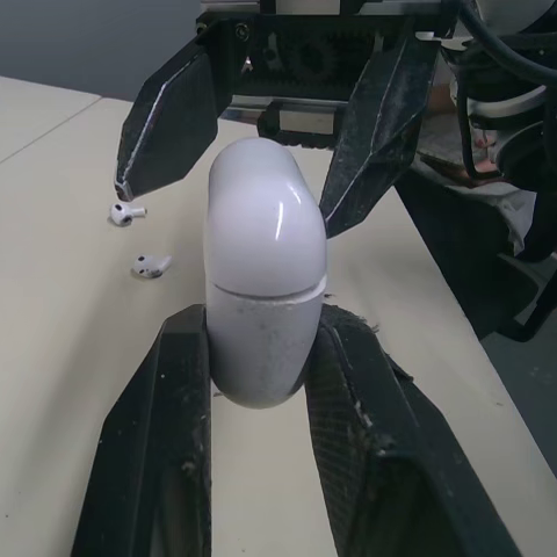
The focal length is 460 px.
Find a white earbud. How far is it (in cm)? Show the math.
Pixel: (123, 214)
Endpoints: (110, 214), (145, 214)
Size in the image = 145 - 110 = 35 px
True size: about 2.8 cm
Distance from the camera = focal length * true size / size in the image = 460 * 2.8 / 35 = 36.8 cm
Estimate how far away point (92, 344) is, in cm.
23.1
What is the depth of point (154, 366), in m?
0.071
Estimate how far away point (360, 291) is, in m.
0.311
